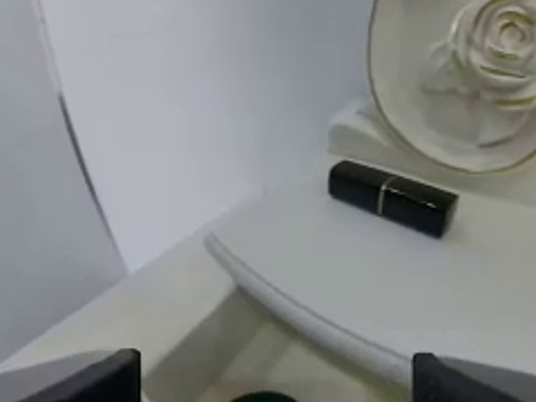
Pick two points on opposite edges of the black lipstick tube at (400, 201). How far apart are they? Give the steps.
Real size ≈ 7.4 cm
Opposite edges: (329, 179), (452, 218)
Size in pixels = √((452 - 329)² + (218 - 179)²) = 129 px
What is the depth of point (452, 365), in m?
0.073
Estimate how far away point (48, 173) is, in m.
0.861
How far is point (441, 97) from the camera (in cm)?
18.7
